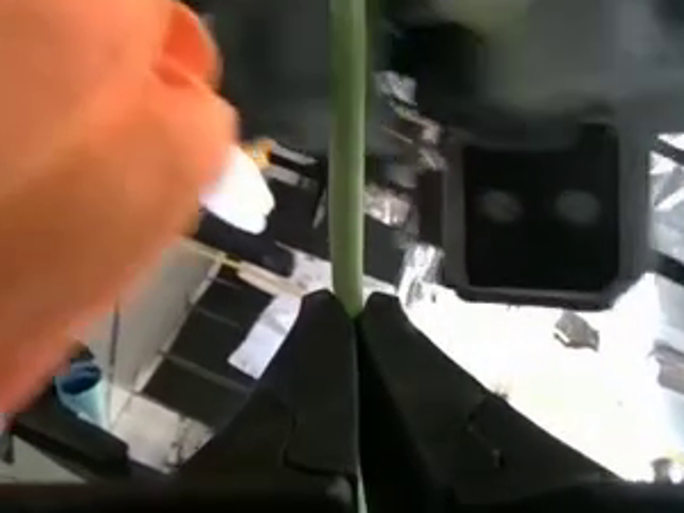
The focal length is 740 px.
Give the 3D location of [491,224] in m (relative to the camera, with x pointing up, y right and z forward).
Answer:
(0.009, 0.038, 0.195)

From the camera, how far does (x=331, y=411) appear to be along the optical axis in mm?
72

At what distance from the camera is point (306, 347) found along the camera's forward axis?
3.40 inches

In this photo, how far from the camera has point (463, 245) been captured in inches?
7.81

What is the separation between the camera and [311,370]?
8.0 centimetres

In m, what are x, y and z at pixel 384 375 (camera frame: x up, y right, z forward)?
(-0.013, 0.004, 0.081)

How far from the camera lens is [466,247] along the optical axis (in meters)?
0.20

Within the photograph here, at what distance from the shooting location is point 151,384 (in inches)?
202.32

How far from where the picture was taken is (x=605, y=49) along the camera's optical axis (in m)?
0.14

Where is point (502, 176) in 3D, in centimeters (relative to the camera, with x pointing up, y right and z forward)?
(2.1, 4.1, 19.1)

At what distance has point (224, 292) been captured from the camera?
533.8 cm

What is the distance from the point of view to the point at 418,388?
77 mm
